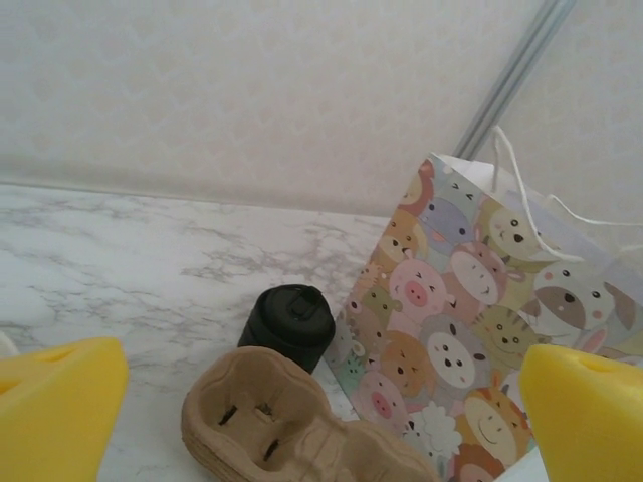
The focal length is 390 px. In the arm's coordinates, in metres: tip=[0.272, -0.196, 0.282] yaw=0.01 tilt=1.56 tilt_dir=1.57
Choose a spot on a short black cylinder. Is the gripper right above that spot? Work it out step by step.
Short black cylinder: pixel (288, 324)
Spot straight below the gripper: below the image
Gap right in the image ≈ 0.040 m
Gap up in the image ≈ 0.220 m
Image right, in the arm's axes = (cos(yaw), sin(yaw)) = (cos(0.01), sin(0.01)) = (1.000, 0.010)
Image up, in the arm's axes = (-sin(yaw), cos(yaw)) = (-0.010, 1.000)
Move = gap right * image right + gap up * image up = 0.040 * (1.000, 0.010) + 0.220 * (-0.010, 1.000) = (0.038, 0.220) m
New position = tip + move = (0.272, -0.196) + (0.038, 0.220) = (0.310, 0.024) m
Distance to move = sqrt(0.038^2 + 0.220^2) = 0.223 m
Lined up (within 0.02 m)? 0.223 >= 0.02, so no
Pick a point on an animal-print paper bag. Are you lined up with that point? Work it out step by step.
Animal-print paper bag: pixel (482, 301)
Spot straight below the gripper: below the image
Gap right in the image ≈ 0.163 m
Gap up in the image ≈ 0.176 m
Image right, in the arm's axes = (cos(yaw), sin(yaw)) = (cos(0.01), sin(0.01)) = (1.000, 0.010)
Image up, in the arm's axes = (-sin(yaw), cos(yaw)) = (-0.010, 1.000)
Move = gap right * image right + gap up * image up = 0.163 * (1.000, 0.010) + 0.176 * (-0.010, 1.000) = (0.161, 0.178) m
New position = tip + move = (0.272, -0.196) + (0.161, 0.178) = (0.433, -0.018) m
Distance to move = sqrt(0.161^2 + 0.178^2) = 0.240 m
Lined up (within 0.02 m)? 0.240 >= 0.02, so no
